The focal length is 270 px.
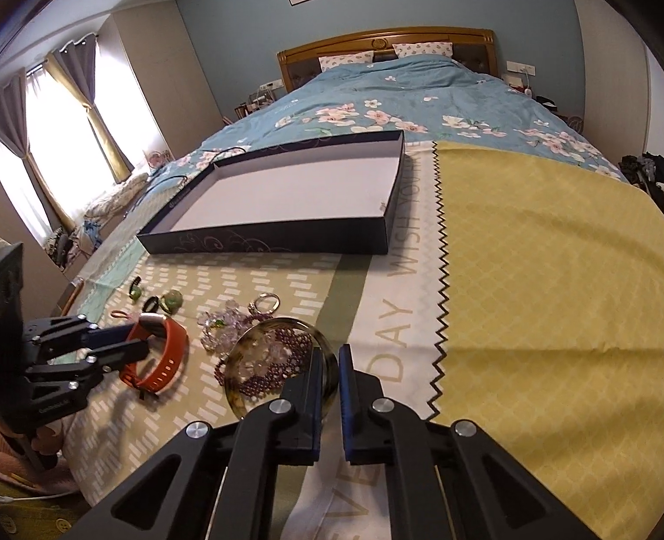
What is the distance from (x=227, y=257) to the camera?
22.9 centimetres

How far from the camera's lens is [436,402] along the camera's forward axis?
0.345 ft

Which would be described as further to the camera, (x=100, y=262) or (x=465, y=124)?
(x=465, y=124)

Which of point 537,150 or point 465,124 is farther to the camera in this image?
point 465,124

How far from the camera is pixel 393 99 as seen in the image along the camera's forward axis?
82.4 centimetres

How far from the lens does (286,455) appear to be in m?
0.06

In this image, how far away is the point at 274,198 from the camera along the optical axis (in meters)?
0.28

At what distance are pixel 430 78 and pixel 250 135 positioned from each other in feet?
3.53

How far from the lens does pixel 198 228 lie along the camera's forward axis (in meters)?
0.22

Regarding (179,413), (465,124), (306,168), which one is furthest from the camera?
(465,124)

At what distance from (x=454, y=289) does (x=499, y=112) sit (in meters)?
0.92

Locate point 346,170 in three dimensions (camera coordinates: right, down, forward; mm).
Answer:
(16, -114, 291)

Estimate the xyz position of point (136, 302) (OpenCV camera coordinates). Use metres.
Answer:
(-0.202, 0.030, 0.221)

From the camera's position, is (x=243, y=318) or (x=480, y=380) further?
(x=243, y=318)

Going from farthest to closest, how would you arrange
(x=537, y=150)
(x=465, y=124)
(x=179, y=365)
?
(x=465, y=124), (x=537, y=150), (x=179, y=365)

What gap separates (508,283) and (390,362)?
0.297 ft

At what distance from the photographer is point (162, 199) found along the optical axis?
1.433 feet

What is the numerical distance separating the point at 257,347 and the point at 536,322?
157mm

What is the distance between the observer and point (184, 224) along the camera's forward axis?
12.20 inches

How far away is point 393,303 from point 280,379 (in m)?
0.08

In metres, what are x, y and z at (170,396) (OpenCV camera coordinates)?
(-0.107, 0.082, 0.139)

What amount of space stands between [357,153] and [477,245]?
20.1 centimetres

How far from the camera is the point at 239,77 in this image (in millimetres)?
2068
